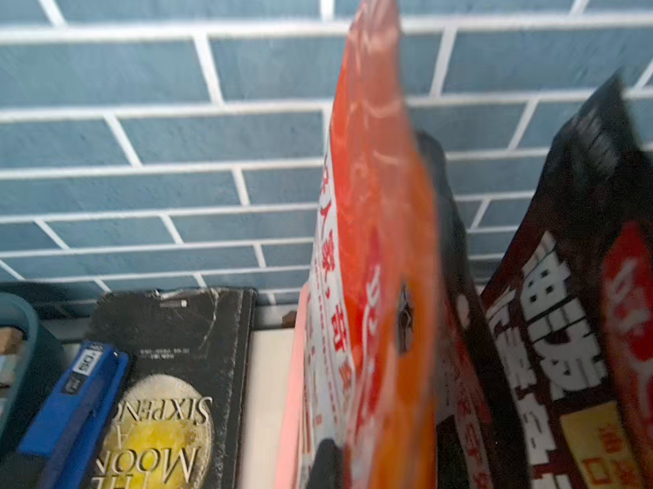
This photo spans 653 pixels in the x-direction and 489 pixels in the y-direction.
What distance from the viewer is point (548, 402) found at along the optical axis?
7.06 inches

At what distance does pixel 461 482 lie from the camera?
0.076 meters

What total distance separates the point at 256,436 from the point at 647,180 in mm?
306

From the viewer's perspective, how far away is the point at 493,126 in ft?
0.754

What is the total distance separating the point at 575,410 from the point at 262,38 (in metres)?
0.223

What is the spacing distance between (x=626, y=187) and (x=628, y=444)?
92mm

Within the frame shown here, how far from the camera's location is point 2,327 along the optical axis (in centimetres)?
33.3

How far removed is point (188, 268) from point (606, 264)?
309mm

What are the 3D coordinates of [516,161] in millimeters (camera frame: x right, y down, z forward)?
(134, -55, 254)

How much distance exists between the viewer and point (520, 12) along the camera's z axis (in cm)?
17.8

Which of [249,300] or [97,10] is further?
[249,300]

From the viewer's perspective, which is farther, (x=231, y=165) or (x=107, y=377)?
(x=107, y=377)

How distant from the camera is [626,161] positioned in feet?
0.451

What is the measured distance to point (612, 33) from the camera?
0.616 ft

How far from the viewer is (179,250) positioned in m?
0.317

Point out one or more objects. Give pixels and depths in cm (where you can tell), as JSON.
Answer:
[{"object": "black book", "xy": [170, 415], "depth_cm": 30.2}, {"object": "blue stapler", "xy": [72, 415], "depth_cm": 26.1}, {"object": "black packet", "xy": [584, 359], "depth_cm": 16.1}, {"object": "orange packet", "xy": [375, 245]}]

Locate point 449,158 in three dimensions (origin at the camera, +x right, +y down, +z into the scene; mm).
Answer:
(85, -55, 249)

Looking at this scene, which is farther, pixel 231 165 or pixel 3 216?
pixel 3 216
